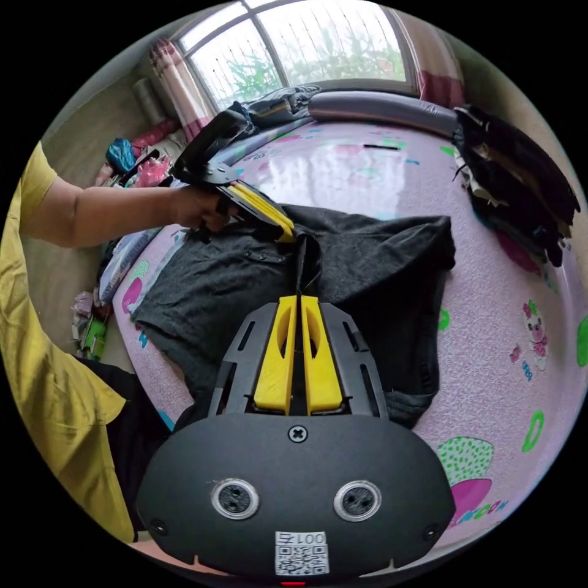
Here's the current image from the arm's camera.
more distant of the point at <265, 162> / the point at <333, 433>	the point at <265, 162>
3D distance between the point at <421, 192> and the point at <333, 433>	47.9 centimetres
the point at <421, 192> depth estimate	29.7 centimetres
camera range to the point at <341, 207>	32.2 centimetres
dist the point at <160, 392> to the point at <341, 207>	51.2 centimetres
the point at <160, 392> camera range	24.1 centimetres
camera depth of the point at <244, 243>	32.5 centimetres
